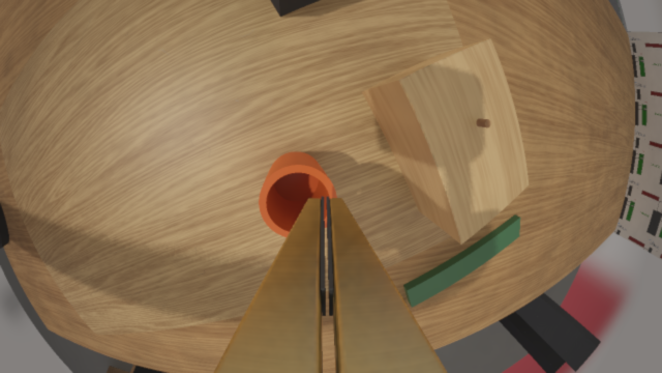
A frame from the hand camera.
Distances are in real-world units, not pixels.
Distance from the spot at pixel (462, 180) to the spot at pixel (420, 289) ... 121 mm
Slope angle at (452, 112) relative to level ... 0°
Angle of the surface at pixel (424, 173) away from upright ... 0°
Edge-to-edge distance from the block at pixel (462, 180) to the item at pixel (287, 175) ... 45 mm
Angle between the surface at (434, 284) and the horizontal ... 0°
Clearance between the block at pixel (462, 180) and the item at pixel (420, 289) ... 64 mm
